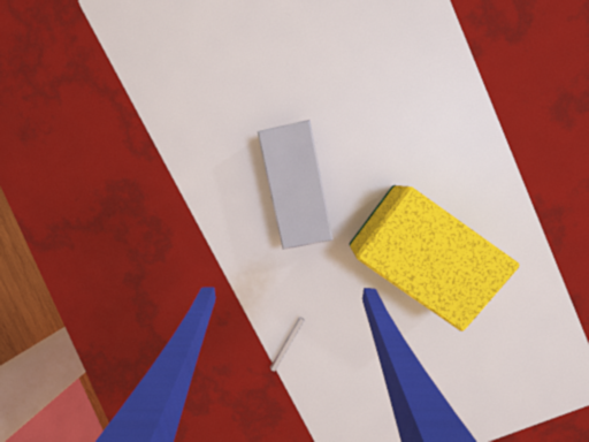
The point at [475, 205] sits 22.1 cm from the camera.
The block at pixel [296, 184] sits 20.5 cm from the camera.
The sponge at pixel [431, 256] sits 19.0 cm from the camera.
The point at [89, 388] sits 122.6 cm from the camera.
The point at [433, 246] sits 18.9 cm from the camera.
